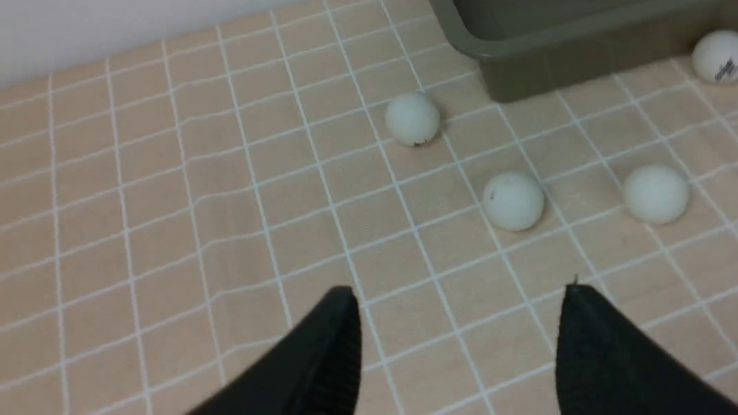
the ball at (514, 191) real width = 40 millimetres
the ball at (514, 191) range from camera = 394 millimetres
